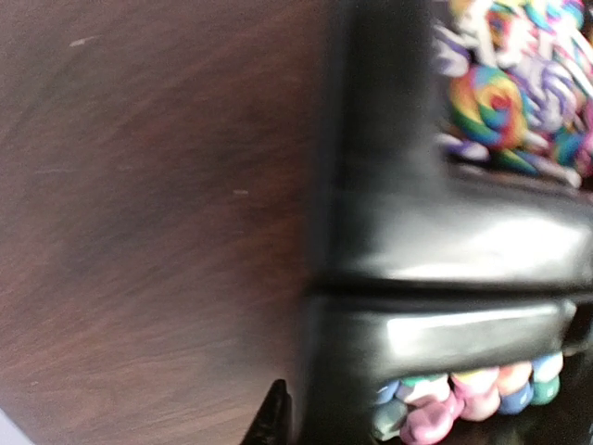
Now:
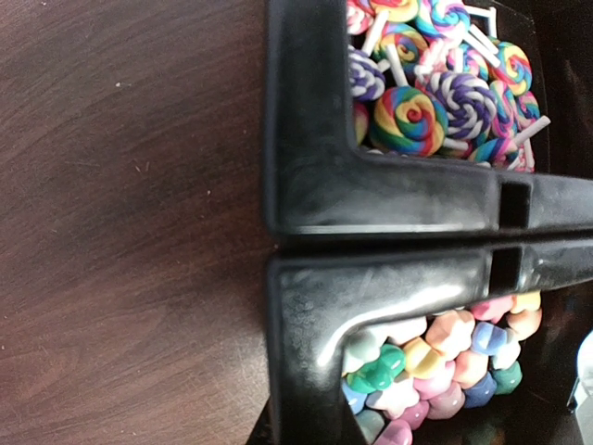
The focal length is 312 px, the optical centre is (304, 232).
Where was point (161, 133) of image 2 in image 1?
[151, 103]
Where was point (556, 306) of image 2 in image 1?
out of view
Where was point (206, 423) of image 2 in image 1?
out of view
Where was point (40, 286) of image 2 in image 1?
[49, 326]
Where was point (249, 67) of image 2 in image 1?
out of view
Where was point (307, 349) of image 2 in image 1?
moved
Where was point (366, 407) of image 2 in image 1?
out of view
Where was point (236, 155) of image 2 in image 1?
[284, 122]
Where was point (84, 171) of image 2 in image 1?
[58, 181]
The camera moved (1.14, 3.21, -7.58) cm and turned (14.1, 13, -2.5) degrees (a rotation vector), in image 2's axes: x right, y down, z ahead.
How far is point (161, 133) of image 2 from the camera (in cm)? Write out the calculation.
In image 1: (151, 103)
Lens distortion: too large to triangulate
Depth by eye ≈ 16.2 cm
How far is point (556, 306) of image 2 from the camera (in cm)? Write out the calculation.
In image 1: out of view, so can't triangulate
Depth by eye ≈ 13.0 cm
